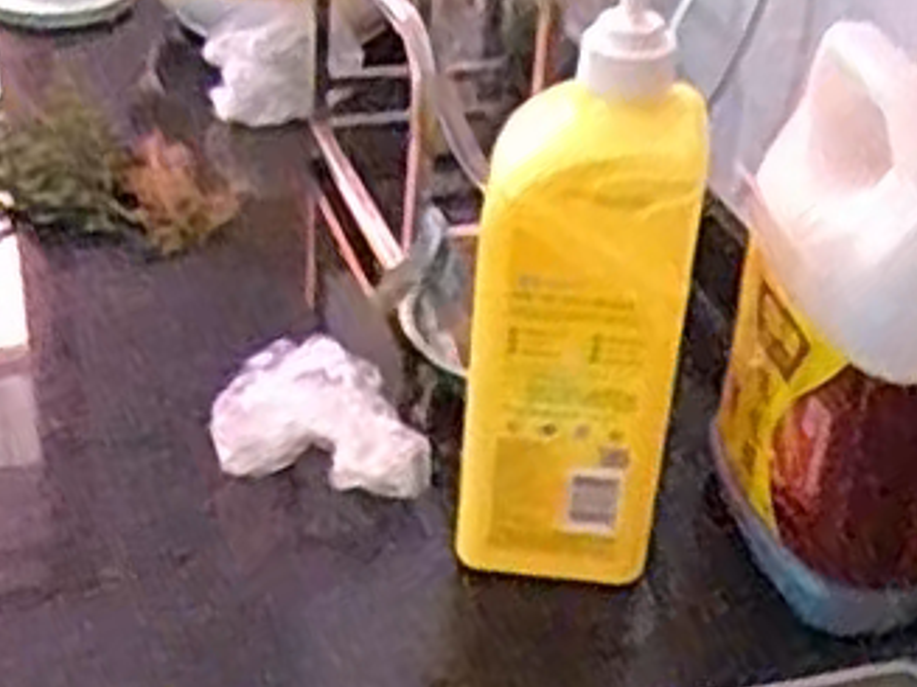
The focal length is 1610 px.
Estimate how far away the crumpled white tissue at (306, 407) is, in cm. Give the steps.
Edge pixels: (211, 439), (428, 439)
Physical span: about 10.4 cm
Apparent span = 428 - 211 = 217 px
Distance from the camera = focal length * physical span / apparent span = 1610 * 10.4 / 217 = 77.2 cm
